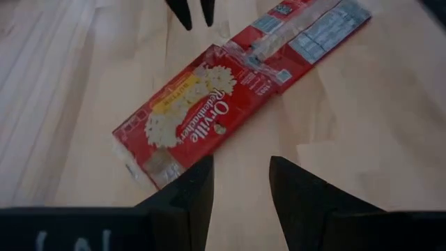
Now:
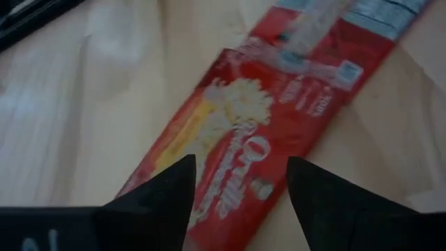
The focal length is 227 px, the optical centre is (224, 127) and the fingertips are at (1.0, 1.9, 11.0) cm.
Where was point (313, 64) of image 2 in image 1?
[265, 67]
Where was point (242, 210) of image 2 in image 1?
[207, 138]
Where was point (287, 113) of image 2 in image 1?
[243, 91]
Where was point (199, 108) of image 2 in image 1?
[189, 79]
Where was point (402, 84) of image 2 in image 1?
[310, 90]
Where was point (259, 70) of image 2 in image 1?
[232, 62]
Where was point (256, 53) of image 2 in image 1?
[232, 52]
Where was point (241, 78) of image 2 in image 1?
[220, 65]
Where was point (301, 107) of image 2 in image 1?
[252, 88]
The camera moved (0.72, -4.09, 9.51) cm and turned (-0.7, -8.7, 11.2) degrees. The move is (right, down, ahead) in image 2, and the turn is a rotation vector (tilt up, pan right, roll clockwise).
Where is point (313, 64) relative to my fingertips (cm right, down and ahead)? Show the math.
Match in image 1: (265, 67)
Lens distortion: small, but the parallax is too slight for a reliable depth
Estimated depth ≈ 17.4 cm
Right of the camera = (x − centre x) × depth / focal length = (313 − 224) × 17.4 / 227 = 6.8 cm
Down from the camera = (y − centre y) × depth / focal length = (64 − 127) × 17.4 / 227 = -4.8 cm
From the fingertips = (right, down, depth) − fingertips = (6.8, -4.8, 17.4) − (1.0, 1.9, 11.0) = (5.8, -6.7, 6.4) cm
Between the fingers? no
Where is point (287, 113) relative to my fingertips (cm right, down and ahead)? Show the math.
Match in image 1: (243, 91)
Lens distortion: small
With the camera's turn undone = (243, 91) rotated by (0.7, 8.7, -11.2) degrees = (270, 81)
Shift in y = 81 − 113 = -32 px
Pixels from centre = 81 − 127 = -46 px
Depth = (focal length × move down − pixels from centre × move ahead) / shift = (227 × (-4.09) − (-46) × 9.51) / (-32) = (-928.43 − (-437.46)) / (-32) = -490.97 / (-32) = 15.3 cm
Right of the camera = (x − centre x) × depth / focal length = (287 − 224) × 15.3 / 227 = 4.2 cm
Down from the camera = (y − centre y) × depth / focal length = (113 − 127) × 15.3 / 227 = -0.9 cm
From the fingertips = (right, down, depth) − fingertips = (4.2, -0.9, 15.3) − (1.0, 1.9, 11.0) = (3.2, -2.8, 4.3) cm
Between the fingers? no
